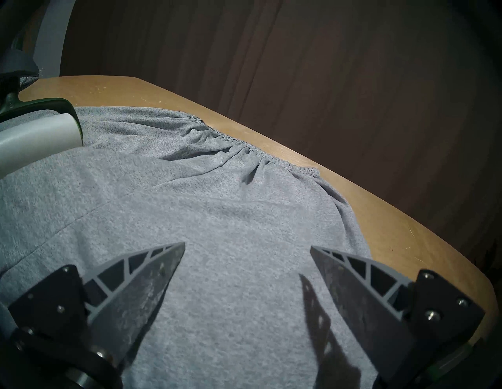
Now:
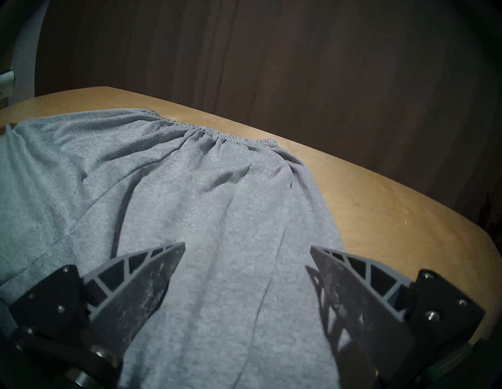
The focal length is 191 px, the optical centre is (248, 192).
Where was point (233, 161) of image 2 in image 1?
[276, 187]
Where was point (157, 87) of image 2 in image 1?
[186, 85]
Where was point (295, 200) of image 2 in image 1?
[341, 242]
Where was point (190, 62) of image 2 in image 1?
[223, 66]
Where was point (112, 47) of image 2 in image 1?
[147, 37]
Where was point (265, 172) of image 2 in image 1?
[307, 202]
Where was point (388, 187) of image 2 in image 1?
[414, 229]
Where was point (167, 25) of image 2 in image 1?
[205, 25]
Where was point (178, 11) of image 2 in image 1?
[218, 13]
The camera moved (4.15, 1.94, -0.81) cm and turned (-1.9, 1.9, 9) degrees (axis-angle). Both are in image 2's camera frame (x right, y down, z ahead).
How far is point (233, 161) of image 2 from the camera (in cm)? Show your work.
Same point in image 1: (276, 187)
Lens distortion: small
Without the rotation = (276, 187) rotated by (1.9, -1.9, -9) degrees = (268, 177)
Parallax in x = 268 - 233 = 35 px
Pixels from centre = 268 - 248 = 20 px
Depth = (focal length · move right - pixels from centre · move ahead) / parallax = (191 · 4.15 - 20 · (-0.81)) / 35 = (792.65 - (-16.2)) / 35 = 808.85 / 35 = 23.1 cm
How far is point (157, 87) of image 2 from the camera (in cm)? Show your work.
Same point in image 1: (186, 85)
Lens distortion: too large to triangulate
Depth ≈ 117.2 cm
